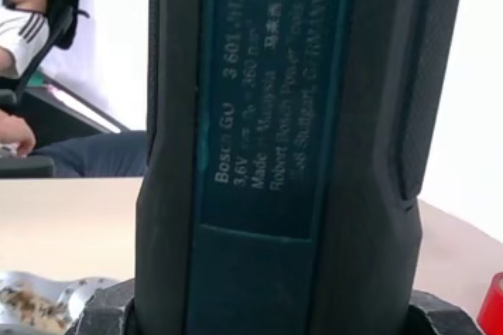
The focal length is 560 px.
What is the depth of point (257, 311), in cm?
6.4
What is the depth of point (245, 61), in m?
0.058
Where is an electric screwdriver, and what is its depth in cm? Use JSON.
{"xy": [301, 12], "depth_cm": 5.6}
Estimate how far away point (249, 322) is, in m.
0.065
